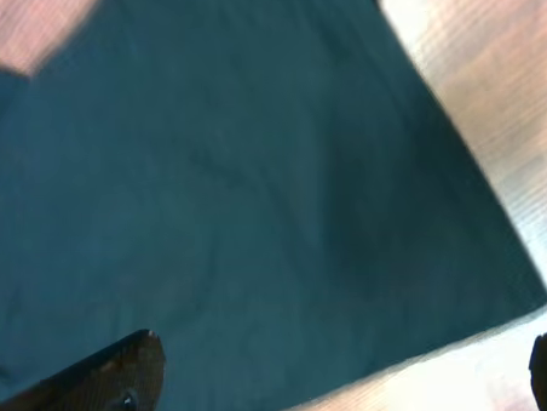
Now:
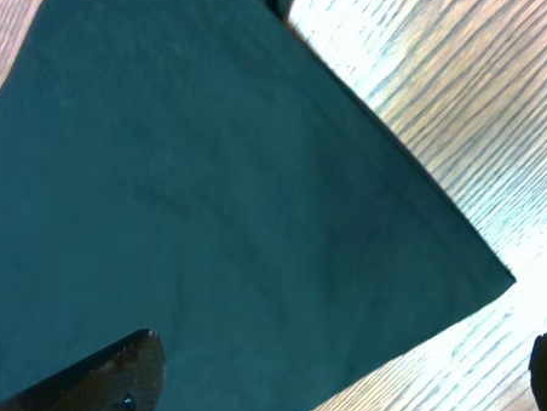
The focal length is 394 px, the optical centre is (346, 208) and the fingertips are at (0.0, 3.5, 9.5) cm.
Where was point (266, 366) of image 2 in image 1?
[287, 346]
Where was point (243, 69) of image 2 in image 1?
[325, 44]
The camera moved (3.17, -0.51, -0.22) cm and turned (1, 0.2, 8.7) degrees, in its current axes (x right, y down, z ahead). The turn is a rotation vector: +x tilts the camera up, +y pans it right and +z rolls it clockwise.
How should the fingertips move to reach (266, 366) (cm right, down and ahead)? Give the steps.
In image 1: (287, 346)
Lens distortion: small
With the camera's turn undone = (287, 346) rotated by (-1, -0.2, -8.7) degrees = (307, 361)
Disparity in x = 307 - 266 = 41 px
Pixels from centre = 307 - 346 = -39 px
Depth = (focal length * move right - pixels from centre * move ahead) / disparity = (394 * 3.17 - (-39) * (-0.22)) / 41 = (1248.98 - 8.58) / 41 = 1240.4 / 41 = 30.3 cm
Right of the camera = (x - centre x) * depth / focal length = (266 - 346) * 30.3 / 394 = -6.2 cm
Down from the camera = (y - centre y) * depth / focal length = (366 - 208) * 30.3 / 394 = 12.2 cm
From the fingertips = (right, down, depth) - fingertips = (-6.2, 12.2, 30.3) - (0.0, 3.5, 9.5) = (-6.2, 8.7, 20.8) cm
Would closing now pinch that exact spot? no
